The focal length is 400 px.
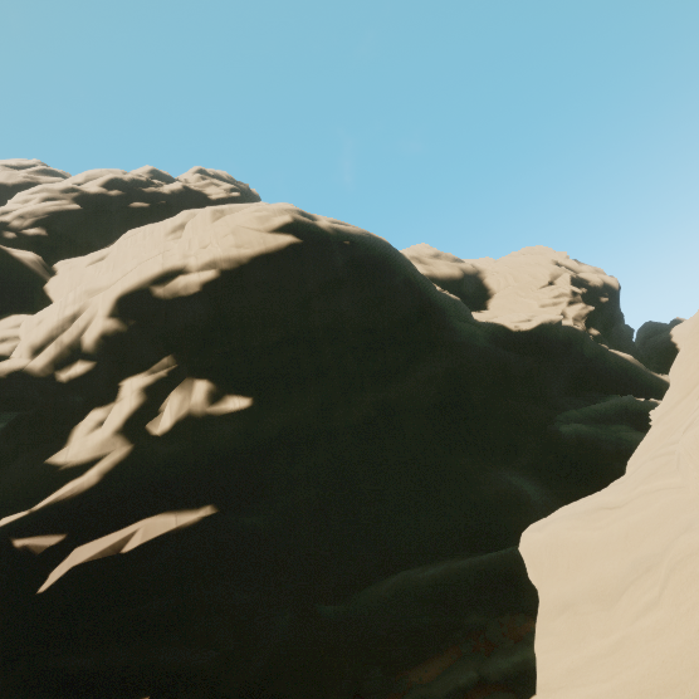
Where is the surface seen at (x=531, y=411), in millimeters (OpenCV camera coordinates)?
(17258, 5850, 37818)

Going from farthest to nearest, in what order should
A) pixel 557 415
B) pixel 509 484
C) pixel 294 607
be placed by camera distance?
pixel 557 415, pixel 509 484, pixel 294 607

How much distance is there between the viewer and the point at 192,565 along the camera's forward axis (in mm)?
21916

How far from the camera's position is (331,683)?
69.3 ft

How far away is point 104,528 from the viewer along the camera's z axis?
2116cm

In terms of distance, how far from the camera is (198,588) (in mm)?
21985

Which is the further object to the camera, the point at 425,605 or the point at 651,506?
the point at 425,605

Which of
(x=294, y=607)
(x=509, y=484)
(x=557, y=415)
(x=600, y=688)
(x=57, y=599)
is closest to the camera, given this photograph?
(x=600, y=688)

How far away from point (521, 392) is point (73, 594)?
38006mm

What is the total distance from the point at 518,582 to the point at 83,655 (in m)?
24.6

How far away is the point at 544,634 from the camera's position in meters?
8.20

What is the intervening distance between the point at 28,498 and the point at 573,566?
25.5 metres

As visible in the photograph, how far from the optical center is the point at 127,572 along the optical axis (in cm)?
2029

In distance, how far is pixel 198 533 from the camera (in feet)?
73.4

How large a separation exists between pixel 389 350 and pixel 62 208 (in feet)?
125

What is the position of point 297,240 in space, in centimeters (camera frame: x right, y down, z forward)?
(-408, -862, 3158)

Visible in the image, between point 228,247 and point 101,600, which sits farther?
point 228,247

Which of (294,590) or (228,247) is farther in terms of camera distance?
(228,247)

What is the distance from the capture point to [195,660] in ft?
60.8

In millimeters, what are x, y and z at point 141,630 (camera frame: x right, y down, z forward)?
(-9790, 13229, 19814)

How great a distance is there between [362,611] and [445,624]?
213 inches

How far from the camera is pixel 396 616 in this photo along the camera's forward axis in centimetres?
2455

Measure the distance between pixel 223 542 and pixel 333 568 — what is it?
6.39 metres
